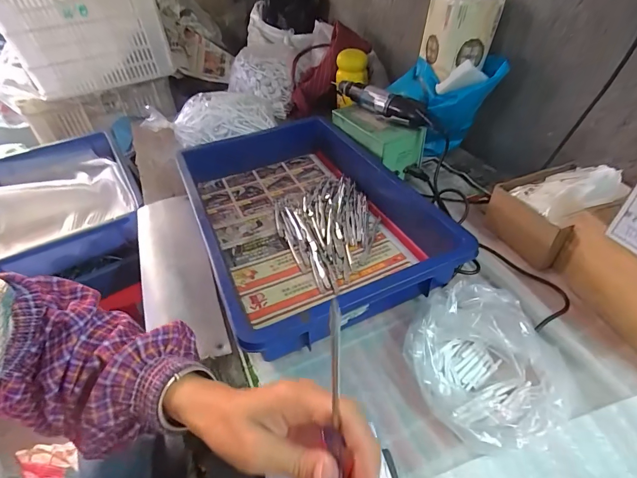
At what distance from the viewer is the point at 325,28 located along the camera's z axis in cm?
94.4

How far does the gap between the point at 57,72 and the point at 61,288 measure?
970mm

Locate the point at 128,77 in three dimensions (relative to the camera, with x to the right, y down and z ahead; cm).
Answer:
(-58.0, -49.3, 108.0)

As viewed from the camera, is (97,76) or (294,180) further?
(97,76)

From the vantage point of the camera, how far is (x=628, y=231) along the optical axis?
34.3 centimetres

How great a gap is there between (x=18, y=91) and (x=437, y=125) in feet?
3.93

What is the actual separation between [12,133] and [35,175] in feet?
2.92

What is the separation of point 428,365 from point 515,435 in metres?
0.09

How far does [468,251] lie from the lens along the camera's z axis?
40.5 cm

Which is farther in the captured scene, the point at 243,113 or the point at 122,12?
the point at 122,12

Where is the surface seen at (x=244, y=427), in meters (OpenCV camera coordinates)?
(-0.046, 0.119, 0.223)

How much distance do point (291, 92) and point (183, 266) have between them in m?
0.56

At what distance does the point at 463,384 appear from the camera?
0.35m

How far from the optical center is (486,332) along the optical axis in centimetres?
37.3

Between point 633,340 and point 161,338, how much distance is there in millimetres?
477

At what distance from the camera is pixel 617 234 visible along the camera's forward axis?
354mm

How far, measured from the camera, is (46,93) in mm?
1025

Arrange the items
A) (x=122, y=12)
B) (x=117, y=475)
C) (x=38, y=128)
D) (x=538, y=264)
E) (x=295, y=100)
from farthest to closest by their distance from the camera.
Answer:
(x=38, y=128), (x=122, y=12), (x=295, y=100), (x=538, y=264), (x=117, y=475)

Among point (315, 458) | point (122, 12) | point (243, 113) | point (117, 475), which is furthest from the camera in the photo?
point (122, 12)

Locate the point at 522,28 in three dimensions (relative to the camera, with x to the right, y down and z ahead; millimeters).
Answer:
(326, -337, 564)

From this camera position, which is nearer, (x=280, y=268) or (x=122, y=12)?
(x=280, y=268)

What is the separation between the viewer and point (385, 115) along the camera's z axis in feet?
1.97

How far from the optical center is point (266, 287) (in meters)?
0.46
